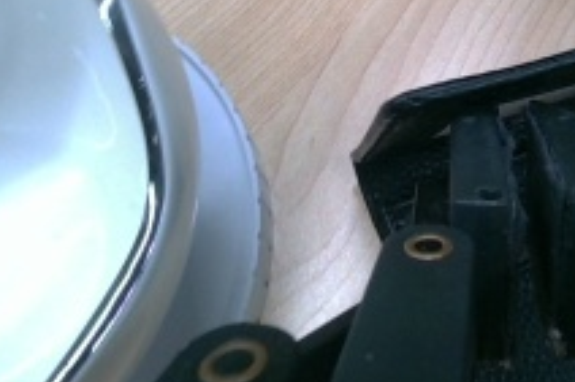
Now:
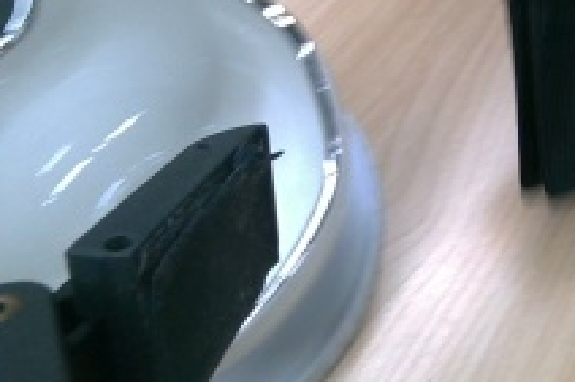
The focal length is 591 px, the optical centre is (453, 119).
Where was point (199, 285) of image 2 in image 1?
on the gripper
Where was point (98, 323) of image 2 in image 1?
on the gripper
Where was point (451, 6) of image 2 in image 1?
out of view
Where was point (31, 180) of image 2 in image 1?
out of view
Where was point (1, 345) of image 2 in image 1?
on the gripper
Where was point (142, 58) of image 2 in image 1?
out of view
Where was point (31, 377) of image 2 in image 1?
on the gripper
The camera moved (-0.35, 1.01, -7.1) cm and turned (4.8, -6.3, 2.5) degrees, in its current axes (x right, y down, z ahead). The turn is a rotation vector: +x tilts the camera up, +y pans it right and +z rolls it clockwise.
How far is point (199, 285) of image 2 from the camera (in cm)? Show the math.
In image 1: it moves with the camera, so can't triangulate
Depth: about 7.4 cm
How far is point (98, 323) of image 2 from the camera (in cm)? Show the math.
In image 1: it moves with the camera, so can't triangulate
Depth: about 6.4 cm
